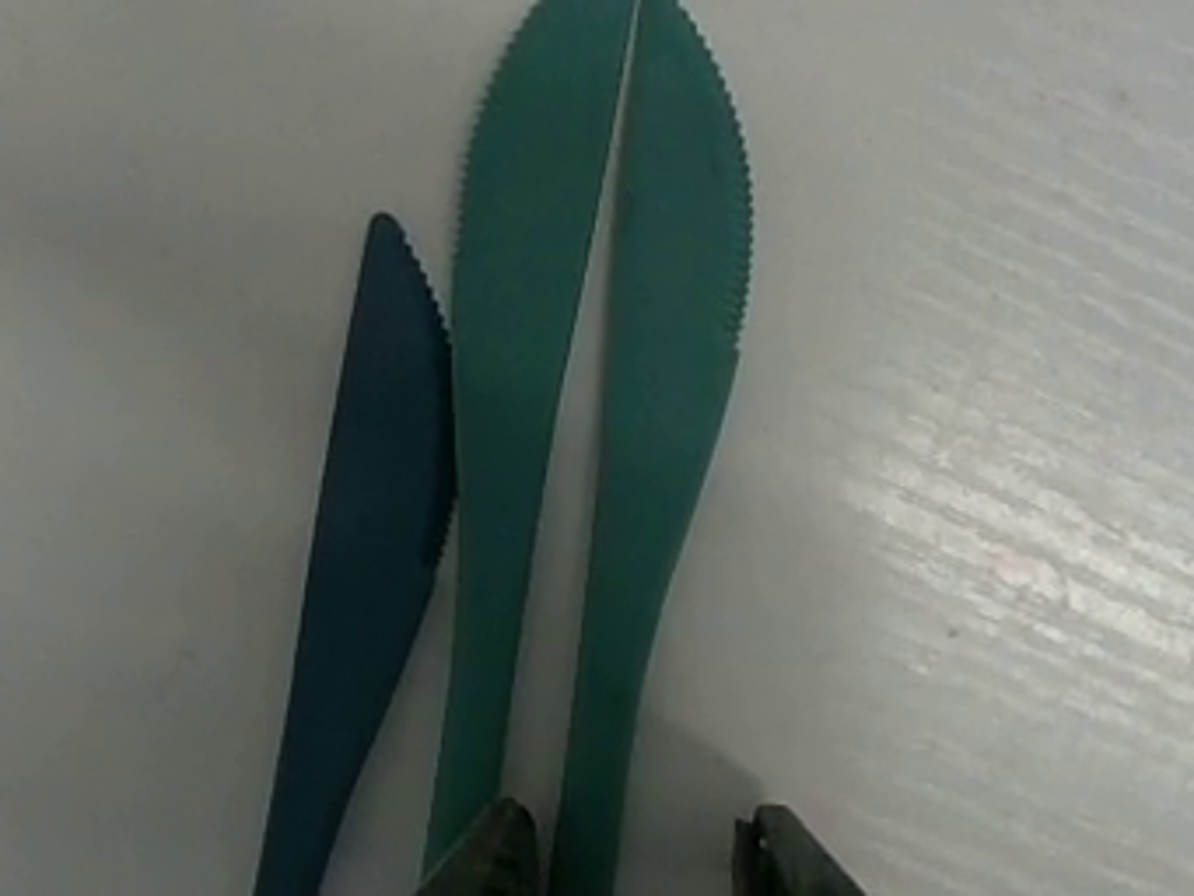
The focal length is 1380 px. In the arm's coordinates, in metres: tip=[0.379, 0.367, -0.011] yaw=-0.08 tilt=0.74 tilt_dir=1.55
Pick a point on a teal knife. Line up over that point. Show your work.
Teal knife: at (688, 190)
Going straight down, the gripper lands at: (636, 834)
Offset right in the picture ≈ 0.006 m
Offset up in the picture ≈ 0.067 m
Picture right, in the arm's axes = (cos(yaw), sin(yaw)) = (cos(-0.08), sin(-0.08)) = (0.997, -0.080)
Picture up, in the arm's axes = (-sin(yaw), cos(yaw)) = (0.080, 0.997)
Move = offset right · picture right + offset up · picture up = 0.006 · (0.997, -0.080) + 0.067 · (0.080, 0.997) = (0.011, 0.066) m
New position = tip + move = (0.379, 0.367) + (0.011, 0.066) = (0.390, 0.433) m
Distance to move = √(0.011² + 0.066²) = 0.067 m
Already lined up (within 0.02 m)? 0.067 ≥ 0.02, so no
